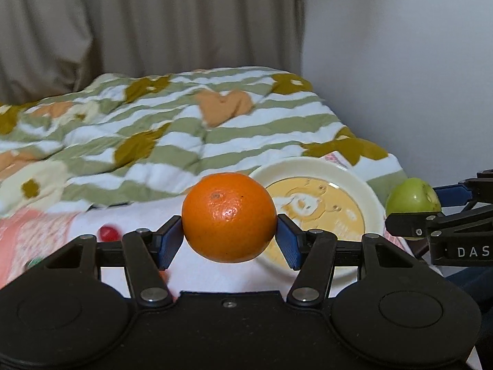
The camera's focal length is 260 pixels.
- Using pixel coordinates with the origin at the top-left corner, does the large orange @ (229,213) have a smaller x value than the apple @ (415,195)?
- Yes.
- If you tore the picture into two strips with a vertical tear separating the apple from the large orange @ (229,213), which strip would the apple be on, the right or left strip?
- Right.
